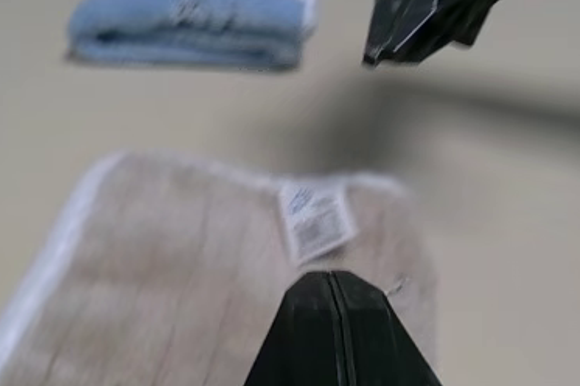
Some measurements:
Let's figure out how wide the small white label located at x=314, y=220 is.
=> 25 mm
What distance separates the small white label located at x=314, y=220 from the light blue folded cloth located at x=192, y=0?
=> 230 mm
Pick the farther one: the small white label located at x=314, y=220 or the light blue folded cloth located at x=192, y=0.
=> The light blue folded cloth
